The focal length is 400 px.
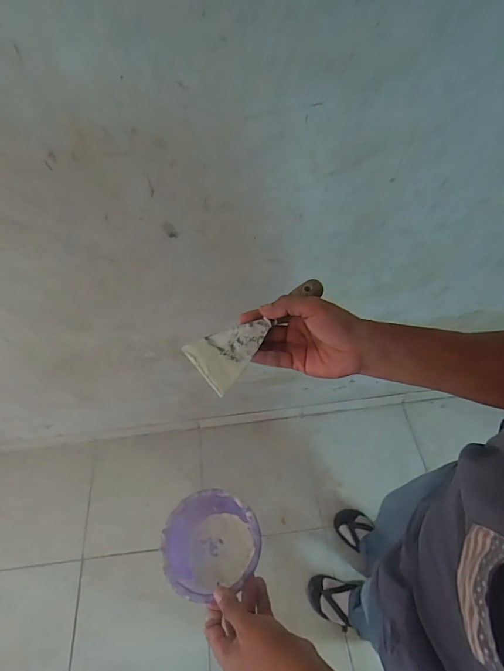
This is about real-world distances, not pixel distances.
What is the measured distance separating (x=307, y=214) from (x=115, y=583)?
124.4cm

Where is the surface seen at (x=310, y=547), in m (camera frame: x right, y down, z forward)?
(0.194, 0.701, 1.311)

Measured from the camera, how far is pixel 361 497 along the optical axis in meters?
1.375

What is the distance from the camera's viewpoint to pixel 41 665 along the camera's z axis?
1156mm

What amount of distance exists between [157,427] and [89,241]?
0.906 metres

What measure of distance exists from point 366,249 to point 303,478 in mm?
916

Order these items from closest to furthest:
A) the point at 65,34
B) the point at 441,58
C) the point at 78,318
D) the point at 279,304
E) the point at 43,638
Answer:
the point at 279,304
the point at 65,34
the point at 441,58
the point at 78,318
the point at 43,638

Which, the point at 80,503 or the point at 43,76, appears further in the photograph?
the point at 80,503

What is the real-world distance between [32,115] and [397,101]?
53.6 centimetres

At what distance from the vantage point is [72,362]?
1090mm

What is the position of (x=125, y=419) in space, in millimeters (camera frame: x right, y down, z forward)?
(-450, 299, 1414)

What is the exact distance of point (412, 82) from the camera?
58.2 cm

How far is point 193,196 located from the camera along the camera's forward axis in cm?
71.0

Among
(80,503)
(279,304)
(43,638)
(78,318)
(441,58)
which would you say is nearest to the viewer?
(279,304)

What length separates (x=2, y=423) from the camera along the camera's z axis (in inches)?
51.86

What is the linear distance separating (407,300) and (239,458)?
0.838 m

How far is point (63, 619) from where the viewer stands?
1.215 m

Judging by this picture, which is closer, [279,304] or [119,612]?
[279,304]

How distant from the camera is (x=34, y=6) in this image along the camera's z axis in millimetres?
463

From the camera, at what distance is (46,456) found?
1.517 meters

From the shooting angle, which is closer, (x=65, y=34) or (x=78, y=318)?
(x=65, y=34)

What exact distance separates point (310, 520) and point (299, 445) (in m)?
0.259

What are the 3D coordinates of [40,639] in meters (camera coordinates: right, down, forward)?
(-0.634, 0.911, 1.192)
